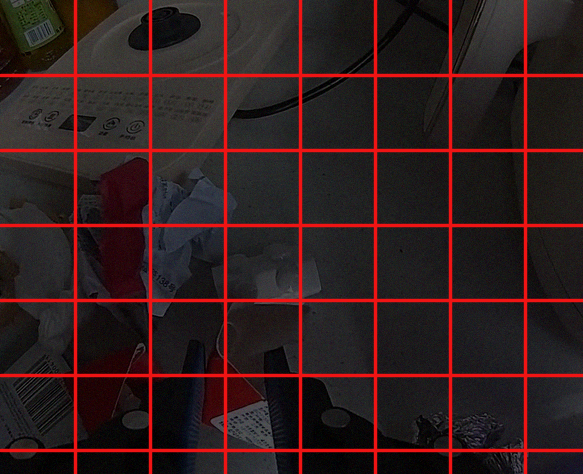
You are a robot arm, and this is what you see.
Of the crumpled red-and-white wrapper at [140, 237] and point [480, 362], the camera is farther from point [480, 362].
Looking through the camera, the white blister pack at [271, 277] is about 5.8 inches away.
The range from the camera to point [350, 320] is 6.4 inches.
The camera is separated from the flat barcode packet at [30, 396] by 4.5 inches.
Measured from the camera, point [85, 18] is 10.7 inches away.
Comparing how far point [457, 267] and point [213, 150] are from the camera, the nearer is point [457, 267].
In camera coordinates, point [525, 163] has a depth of 7.0 inches.
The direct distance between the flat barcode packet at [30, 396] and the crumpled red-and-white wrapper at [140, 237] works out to 3.3 inches.
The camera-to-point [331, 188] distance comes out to 7.9 inches.
